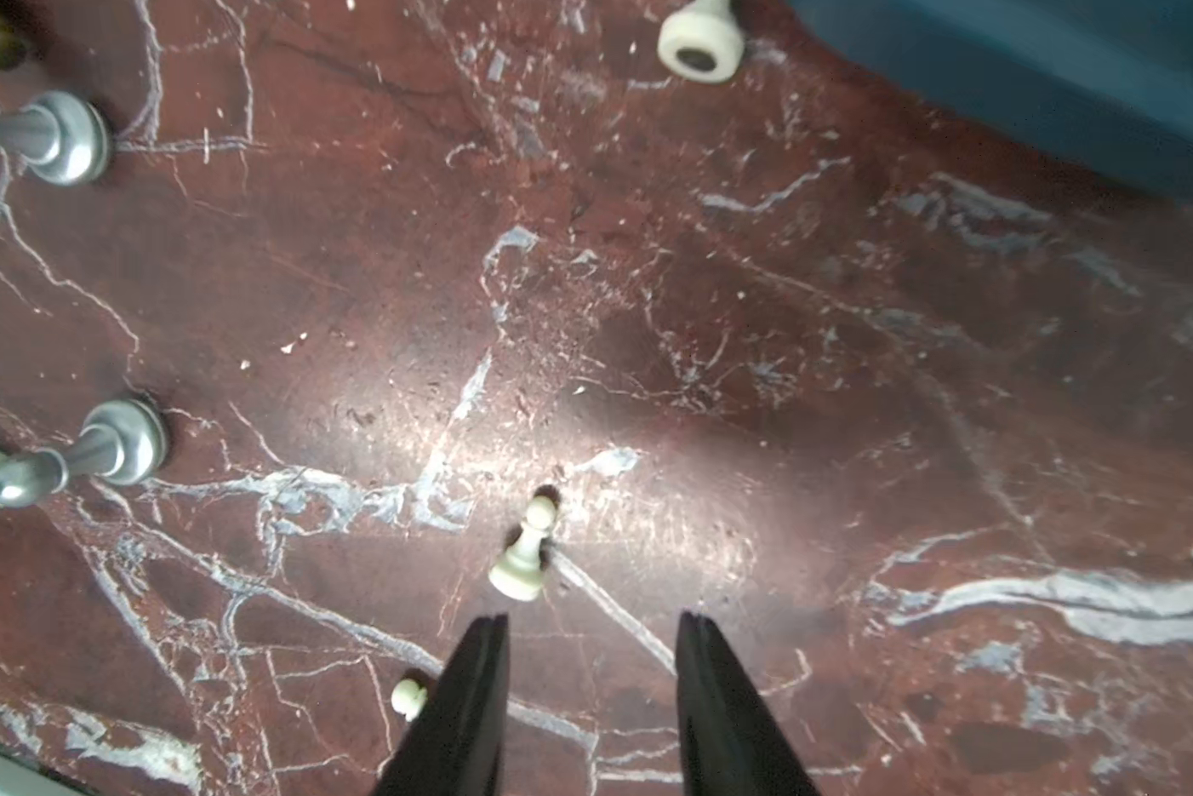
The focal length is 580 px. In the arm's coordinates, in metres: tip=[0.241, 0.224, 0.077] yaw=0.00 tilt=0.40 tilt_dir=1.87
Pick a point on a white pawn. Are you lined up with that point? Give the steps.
White pawn: at (527, 551)
Going straight down, the gripper lands at: (621, 489)
Offset right in the image ≈ -0.026 m
Offset up in the image ≈ -0.016 m
Image right, in the arm's axes = (cos(yaw), sin(yaw)) = (cos(0.00), sin(0.00)) = (1.000, 0.000)
Image up, in the arm's axes = (-sin(yaw), cos(yaw)) = (0.000, 1.000)
Move = offset right · image right + offset up · image up = -0.026 · (1.000, 0.000) + (-0.016) · (0.000, 1.000) = (-0.026, -0.016) m
Goal = tip + move = (0.241, 0.224) + (-0.026, -0.016) = (0.215, 0.208) m
Distance to move = √((-0.026)² + (-0.016)²) = 0.031 m
Lined up (within 0.02 m)? 0.031 ≥ 0.02, so no
